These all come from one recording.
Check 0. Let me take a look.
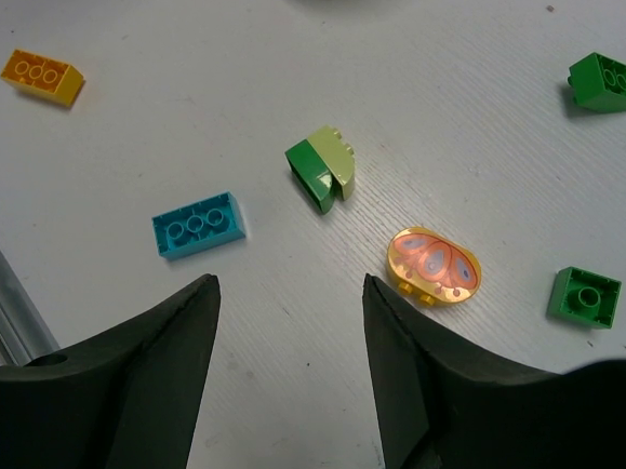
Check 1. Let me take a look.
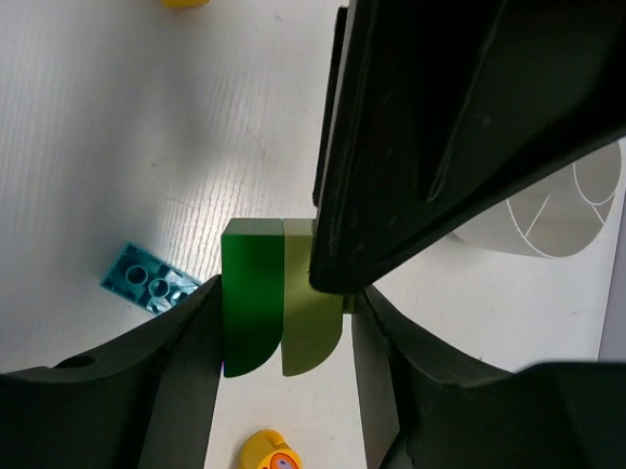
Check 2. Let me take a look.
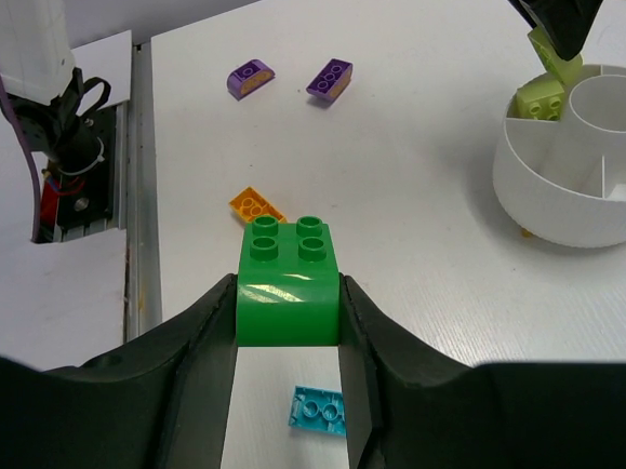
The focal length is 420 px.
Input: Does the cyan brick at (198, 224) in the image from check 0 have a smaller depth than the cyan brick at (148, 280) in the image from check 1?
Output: No.
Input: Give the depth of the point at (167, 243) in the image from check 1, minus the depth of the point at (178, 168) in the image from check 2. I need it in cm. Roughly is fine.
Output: -25 centimetres.
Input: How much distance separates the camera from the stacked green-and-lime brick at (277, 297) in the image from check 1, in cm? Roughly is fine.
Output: Around 13 centimetres.
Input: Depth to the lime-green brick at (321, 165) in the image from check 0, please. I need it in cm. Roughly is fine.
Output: Around 31 centimetres.
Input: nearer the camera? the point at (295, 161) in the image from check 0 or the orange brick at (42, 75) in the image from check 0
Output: The point at (295, 161) in the image from check 0.
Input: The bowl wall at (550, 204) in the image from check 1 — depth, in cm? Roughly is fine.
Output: Around 33 centimetres.
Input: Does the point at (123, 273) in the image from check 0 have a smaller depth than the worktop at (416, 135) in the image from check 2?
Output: Yes.
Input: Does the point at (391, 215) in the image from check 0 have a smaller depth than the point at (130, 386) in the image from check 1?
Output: No.
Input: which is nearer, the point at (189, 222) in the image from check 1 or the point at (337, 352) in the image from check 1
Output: The point at (189, 222) in the image from check 1.
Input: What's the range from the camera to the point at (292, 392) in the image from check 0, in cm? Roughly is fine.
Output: Around 30 centimetres.
